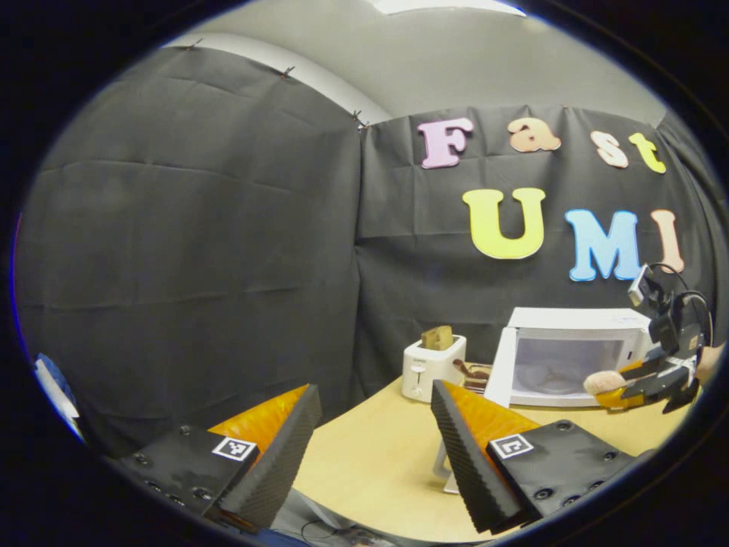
Q: Can you tell me whether point <475, 134> or point <556, 336> is closer to the camera?
A: point <556, 336>
Q: Would point <241, 302> be more than 1m from the camera in this shot?
A: no
Q: For point <409, 406> and point <430, 286>, whose distance to the camera is larger?
A: point <430, 286>
Q: Need to know the nearer one: point <530, 310> or point <412, 341>.
A: point <530, 310>
Q: need distance point <241, 302> to point <475, 134>
Give it in metres.
A: 1.323m
